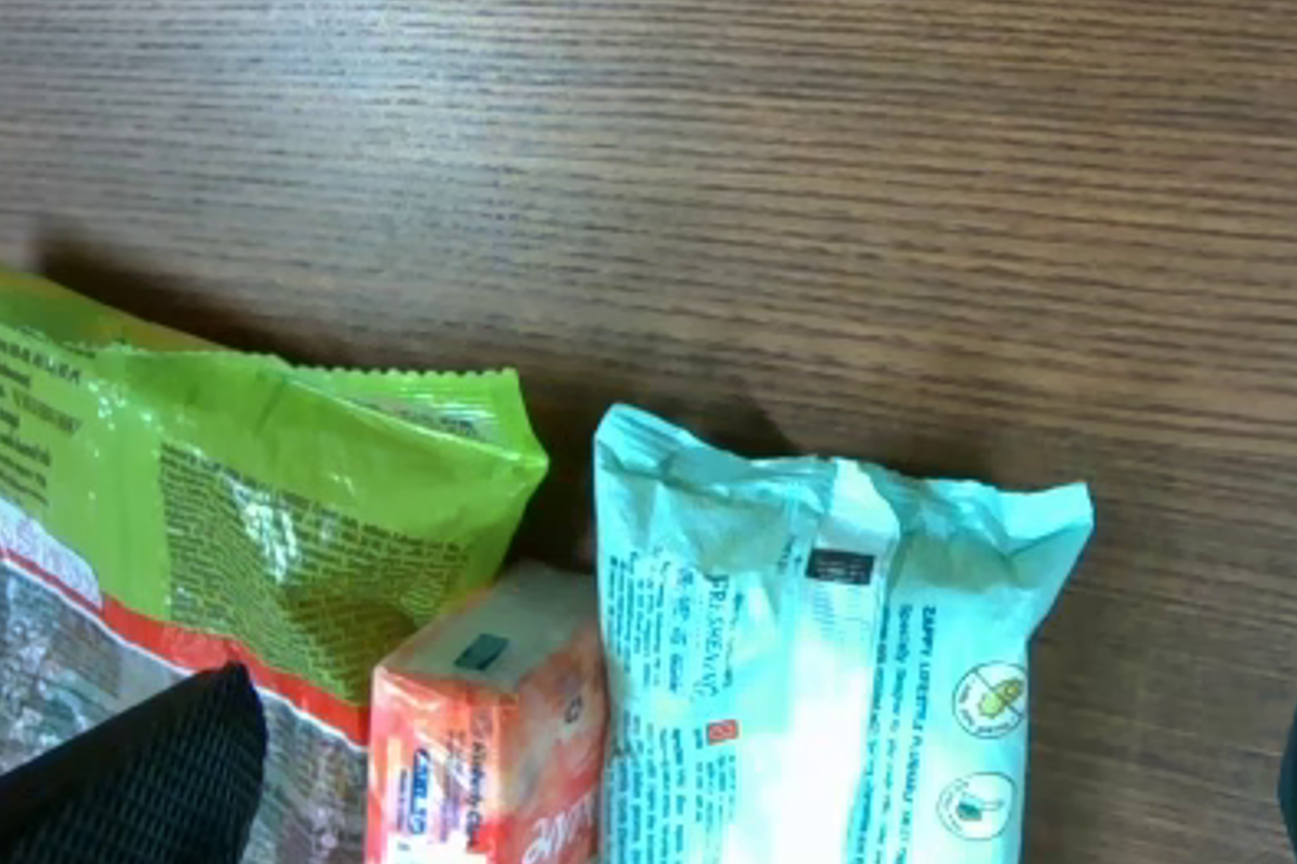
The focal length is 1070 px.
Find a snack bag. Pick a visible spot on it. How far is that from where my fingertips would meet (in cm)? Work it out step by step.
Where the fingertips would meet: at (769, 726), depth ≈ 9.5 cm
Snack bag: at (829, 589), depth ≈ 16.1 cm
Ahead = object depth - fingertip depth = 16.1 - 9.5 = 6.6 cm
Right of the fingertips ≈ 0.9 cm
Down from the fingertips ≈ 0.4 cm
Total distance = √(ahead² + right² + down²) = √(6.6² + 0.9² + 0.4²) = 6.7 cm
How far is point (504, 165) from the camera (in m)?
0.198
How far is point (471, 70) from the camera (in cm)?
19.7
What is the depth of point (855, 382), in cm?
18.9
